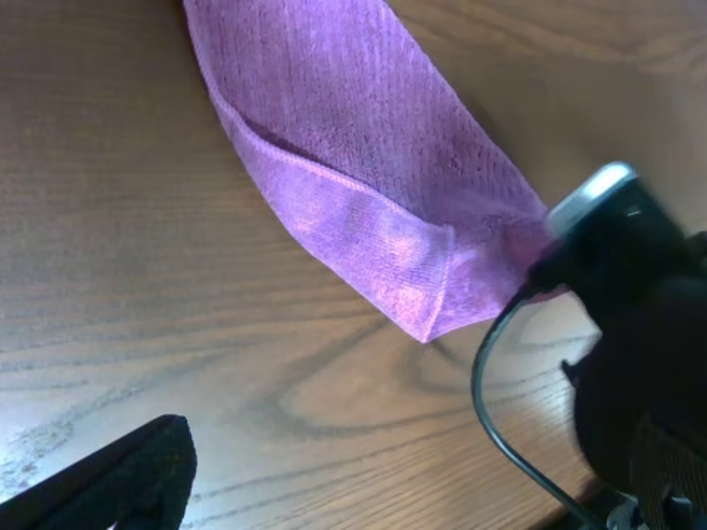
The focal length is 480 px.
How close are the fingertips to the purple cloth at (405, 200), distance-wise, in centimetres? Roughly is fine.
Roughly 22 centimetres
